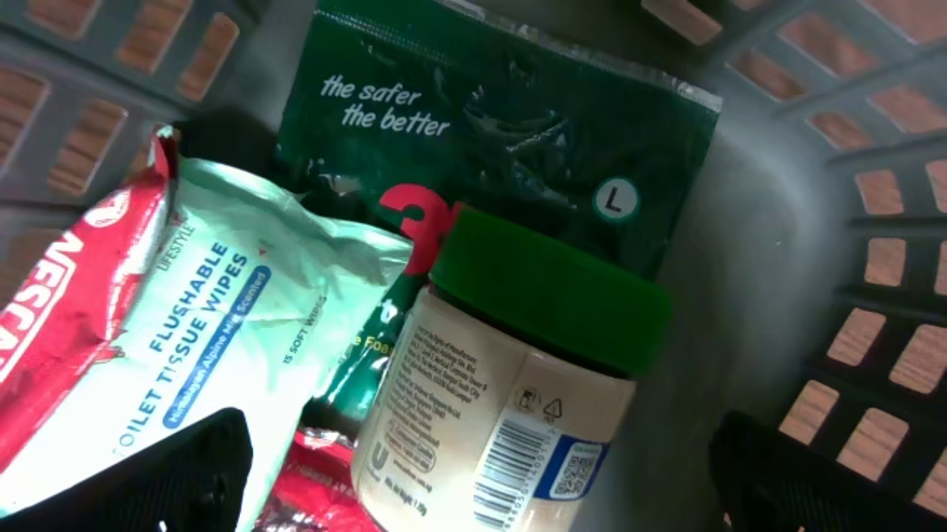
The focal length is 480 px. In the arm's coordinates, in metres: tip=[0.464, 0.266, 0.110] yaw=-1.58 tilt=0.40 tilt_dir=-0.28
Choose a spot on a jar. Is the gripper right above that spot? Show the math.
Jar: at (509, 386)
Where the gripper would land: (466, 411)
Gap right in the image ≈ 0.010 m
Gap up in the image ≈ 0.006 m
Image right, in the arm's axes = (cos(yaw), sin(yaw)) = (cos(-1.58), sin(-1.58)) = (-0.009, -1.000)
Image up, in the arm's axes = (-sin(yaw), cos(yaw)) = (1.000, -0.009)
Move = gap right × image right + gap up × image up = 0.010 × (-0.009, -1.000) + 0.006 × (1.000, -0.009) = (0.006, -0.010) m
New position = tip + move = (0.464, 0.266) + (0.006, -0.010) = (0.470, 0.256) m
Distance to move = √(0.006² + (-0.010)²) = 0.012 m
Lined up (within 0.02 m)? 0.012 < 0.02, so yes
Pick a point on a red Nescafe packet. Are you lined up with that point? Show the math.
Red Nescafe packet: at (45, 399)
Where the gripper would land: (466, 411)
Gap right in the image ≈ -0.102 m
Gap up in the image ≈ -0.001 m
Image right, in the arm's axes = (cos(yaw), sin(yaw)) = (cos(-1.58), sin(-1.58)) = (-0.009, -1.000)
Image up, in the arm's axes = (-sin(yaw), cos(yaw)) = (1.000, -0.009)
Move = gap right × image right + gap up × image up = -0.102 × (-0.009, -1.000) + (-0.001) × (1.000, -0.009) = (0.000, 0.102) m
New position = tip + move = (0.464, 0.266) + (0.000, 0.102) = (0.464, 0.368) m
Distance to move = √(0.000² + 0.102²) = 0.102 m
Lined up (within 0.02 m)? 0.102 ≥ 0.02, so no
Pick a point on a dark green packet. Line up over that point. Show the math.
Dark green packet: at (503, 133)
Where the gripper would land: (466, 411)
Gap right in the image ≈ 0.017 m
Gap up in the image ≈ 0.073 m
Image right, in the arm's axes = (cos(yaw), sin(yaw)) = (cos(-1.58), sin(-1.58)) = (-0.009, -1.000)
Image up, in the arm's axes = (-sin(yaw), cos(yaw)) = (1.000, -0.009)
Move = gap right × image right + gap up × image up = 0.017 × (-0.009, -1.000) + 0.073 × (1.000, -0.009) = (0.073, -0.018) m
New position = tip + move = (0.464, 0.266) + (0.073, -0.018) = (0.537, 0.248) m
Distance to move = √(0.073² + (-0.018)²) = 0.075 m
Lined up before moving (within 0.02 m)? 0.075 ≥ 0.02, so no
